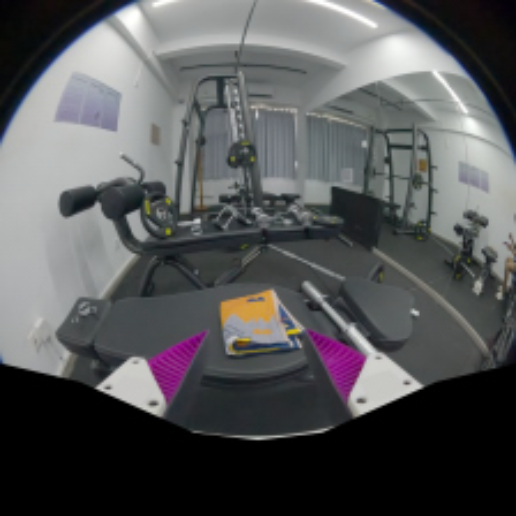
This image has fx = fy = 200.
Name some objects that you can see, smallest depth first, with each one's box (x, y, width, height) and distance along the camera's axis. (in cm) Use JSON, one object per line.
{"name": "black weight bench", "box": [334, 276, 81, 76], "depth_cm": 54.6}
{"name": "black weight plate", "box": [141, 193, 36, 47], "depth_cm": 94.9}
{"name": "black weight bench", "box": [113, 217, 228, 80], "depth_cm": 96.9}
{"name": "black weight plate", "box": [313, 214, 30, 14], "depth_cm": 113.0}
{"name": "black weight plate", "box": [228, 141, 28, 27], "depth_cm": 203.5}
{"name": "black flat panel", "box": [329, 187, 53, 62], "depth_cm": 246.7}
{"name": "black weight plate", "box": [412, 173, 12, 16], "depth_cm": 267.1}
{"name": "black weight bench", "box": [219, 193, 80, 14], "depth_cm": 277.9}
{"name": "gray curtain", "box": [203, 108, 92, 72], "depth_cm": 413.9}
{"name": "gray curtain", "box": [306, 115, 60, 69], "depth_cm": 443.3}

